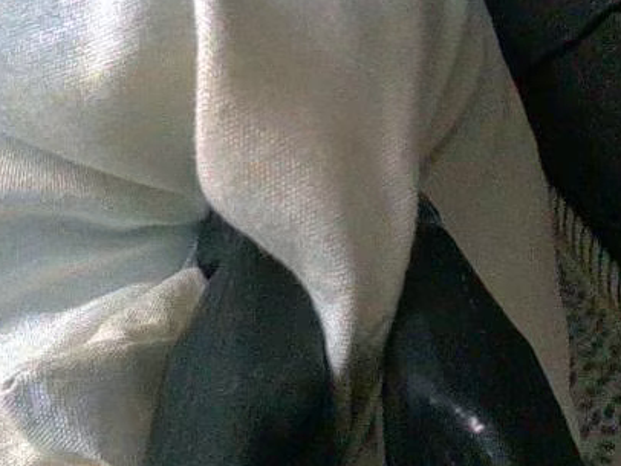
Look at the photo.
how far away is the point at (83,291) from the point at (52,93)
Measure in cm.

3.4 centimetres

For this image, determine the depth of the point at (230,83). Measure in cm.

5.7 centimetres

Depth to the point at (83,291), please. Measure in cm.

8.9 centimetres

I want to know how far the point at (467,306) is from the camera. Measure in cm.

6.3 centimetres

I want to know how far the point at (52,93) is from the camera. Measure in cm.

6.4 centimetres

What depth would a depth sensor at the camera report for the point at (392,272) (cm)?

6.3 centimetres

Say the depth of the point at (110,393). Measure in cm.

6.9 centimetres

